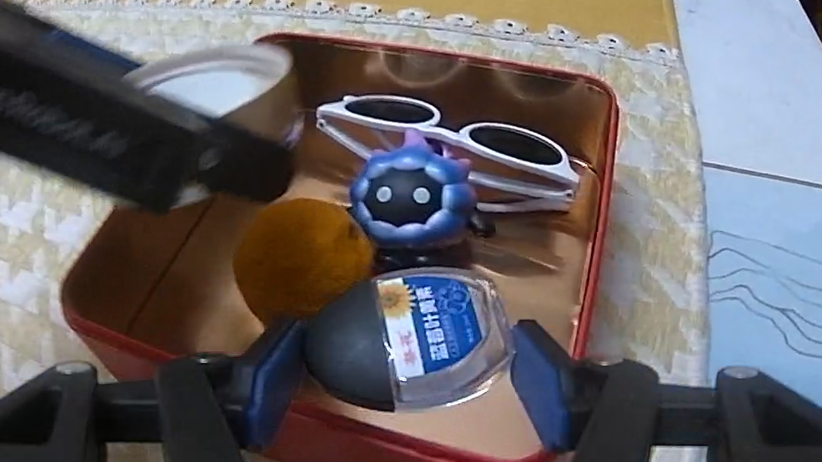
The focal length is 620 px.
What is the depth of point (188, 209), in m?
0.284
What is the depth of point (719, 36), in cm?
40.6
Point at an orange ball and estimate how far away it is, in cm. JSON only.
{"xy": [300, 256], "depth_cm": 21.9}
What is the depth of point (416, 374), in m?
0.135
